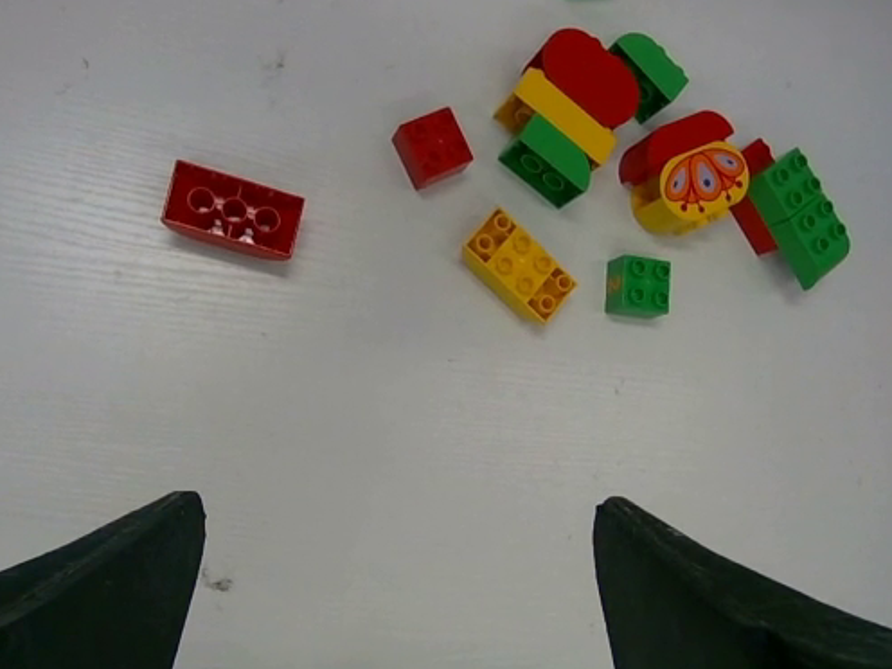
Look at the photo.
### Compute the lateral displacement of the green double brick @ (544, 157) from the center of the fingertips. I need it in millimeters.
71 mm right

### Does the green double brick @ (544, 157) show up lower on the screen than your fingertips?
No

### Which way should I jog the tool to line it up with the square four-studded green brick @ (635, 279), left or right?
Right

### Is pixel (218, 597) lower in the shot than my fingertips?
Yes

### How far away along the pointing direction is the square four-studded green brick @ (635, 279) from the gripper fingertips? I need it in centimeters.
24.2 cm

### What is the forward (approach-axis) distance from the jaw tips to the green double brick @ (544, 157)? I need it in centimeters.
26.9 cm

